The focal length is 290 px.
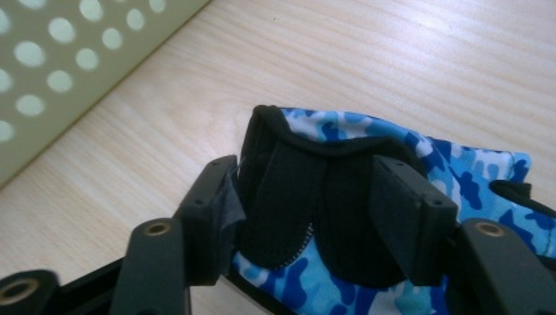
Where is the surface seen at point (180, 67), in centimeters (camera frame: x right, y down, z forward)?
(-5.2, -4.8, 15.3)

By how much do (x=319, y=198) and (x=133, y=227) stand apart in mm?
79

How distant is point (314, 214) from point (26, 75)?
4.81 inches

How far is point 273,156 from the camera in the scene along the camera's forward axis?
97 mm

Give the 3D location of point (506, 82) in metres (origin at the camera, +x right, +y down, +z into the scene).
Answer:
(0.112, -0.037, 0.139)

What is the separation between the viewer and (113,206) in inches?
4.80

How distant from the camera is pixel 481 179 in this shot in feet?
0.307

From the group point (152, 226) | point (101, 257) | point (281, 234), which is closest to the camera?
point (152, 226)

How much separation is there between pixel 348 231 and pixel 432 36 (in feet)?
0.414

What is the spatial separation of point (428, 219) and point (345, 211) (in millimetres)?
29

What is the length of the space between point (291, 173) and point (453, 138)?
0.269 feet

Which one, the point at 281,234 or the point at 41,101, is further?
the point at 41,101

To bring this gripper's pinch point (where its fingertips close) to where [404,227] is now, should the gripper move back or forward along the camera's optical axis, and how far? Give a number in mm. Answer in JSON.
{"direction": "back", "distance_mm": 39}

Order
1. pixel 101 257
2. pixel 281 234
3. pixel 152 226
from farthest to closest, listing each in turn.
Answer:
pixel 101 257
pixel 281 234
pixel 152 226

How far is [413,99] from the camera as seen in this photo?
0.137 meters

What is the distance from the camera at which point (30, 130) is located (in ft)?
0.401

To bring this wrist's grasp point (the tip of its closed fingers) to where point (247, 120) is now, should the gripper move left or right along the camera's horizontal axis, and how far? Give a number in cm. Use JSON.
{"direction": "left", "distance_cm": 2.3}

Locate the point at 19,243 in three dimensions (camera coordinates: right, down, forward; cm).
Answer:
(-10.7, 3.6, 11.7)

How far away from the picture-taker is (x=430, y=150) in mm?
94

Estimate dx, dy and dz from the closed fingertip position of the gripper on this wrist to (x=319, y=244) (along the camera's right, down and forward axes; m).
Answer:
(0.004, 0.021, -0.024)

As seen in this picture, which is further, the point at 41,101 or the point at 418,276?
the point at 41,101

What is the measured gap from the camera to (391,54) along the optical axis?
150 millimetres

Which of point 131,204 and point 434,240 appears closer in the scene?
point 434,240

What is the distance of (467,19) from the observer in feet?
0.517

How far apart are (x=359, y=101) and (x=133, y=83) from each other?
0.117 metres

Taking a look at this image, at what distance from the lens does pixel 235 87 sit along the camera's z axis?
0.478 feet

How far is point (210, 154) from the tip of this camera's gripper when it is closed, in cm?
4.4
